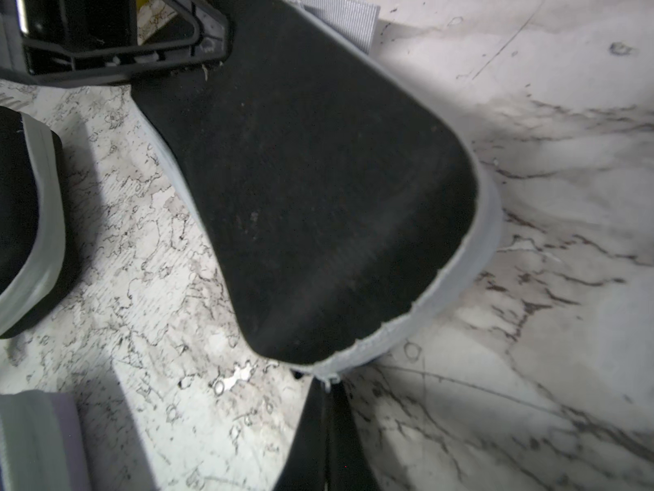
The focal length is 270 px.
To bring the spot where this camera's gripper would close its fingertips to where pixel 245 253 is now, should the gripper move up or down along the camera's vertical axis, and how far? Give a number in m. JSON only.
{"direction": "up", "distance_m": 0.046}

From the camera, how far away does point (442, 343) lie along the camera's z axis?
9.4 cm

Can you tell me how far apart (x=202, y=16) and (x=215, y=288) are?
124mm

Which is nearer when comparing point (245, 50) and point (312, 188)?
point (312, 188)

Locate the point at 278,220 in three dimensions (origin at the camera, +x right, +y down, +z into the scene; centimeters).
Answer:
(-1.6, -0.8, 9.2)

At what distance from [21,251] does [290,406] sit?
174mm

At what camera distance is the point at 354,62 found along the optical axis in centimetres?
10.0

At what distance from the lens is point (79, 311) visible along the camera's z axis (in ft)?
0.568

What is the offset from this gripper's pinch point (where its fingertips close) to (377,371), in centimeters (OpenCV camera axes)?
(1.7, -0.6, 0.3)

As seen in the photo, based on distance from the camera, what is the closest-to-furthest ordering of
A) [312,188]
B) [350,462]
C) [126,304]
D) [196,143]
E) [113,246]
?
[350,462] → [312,188] → [196,143] → [126,304] → [113,246]

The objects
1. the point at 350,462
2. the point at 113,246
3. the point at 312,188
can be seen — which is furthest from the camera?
the point at 113,246

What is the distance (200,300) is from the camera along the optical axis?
0.139m

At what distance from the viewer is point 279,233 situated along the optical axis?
90 millimetres

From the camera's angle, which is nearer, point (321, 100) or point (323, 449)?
point (323, 449)

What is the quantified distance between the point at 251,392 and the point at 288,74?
0.401ft

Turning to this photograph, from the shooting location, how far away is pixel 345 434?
0.229 feet

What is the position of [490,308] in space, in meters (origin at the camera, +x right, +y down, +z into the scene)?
(0.054, 0.019, 0.091)

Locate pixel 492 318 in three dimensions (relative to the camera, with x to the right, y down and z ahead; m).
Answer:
(0.054, 0.022, 0.090)

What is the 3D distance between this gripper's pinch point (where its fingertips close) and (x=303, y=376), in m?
0.015

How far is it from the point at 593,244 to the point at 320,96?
0.101 metres

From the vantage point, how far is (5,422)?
11.5 centimetres

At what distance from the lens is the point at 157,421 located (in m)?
0.128

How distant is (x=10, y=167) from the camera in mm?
182

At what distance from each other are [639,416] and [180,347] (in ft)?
0.542

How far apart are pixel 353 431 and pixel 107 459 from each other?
0.447 feet

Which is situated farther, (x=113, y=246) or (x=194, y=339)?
(x=113, y=246)

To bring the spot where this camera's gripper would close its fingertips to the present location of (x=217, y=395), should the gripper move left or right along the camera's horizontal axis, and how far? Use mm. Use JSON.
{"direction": "left", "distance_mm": 48}
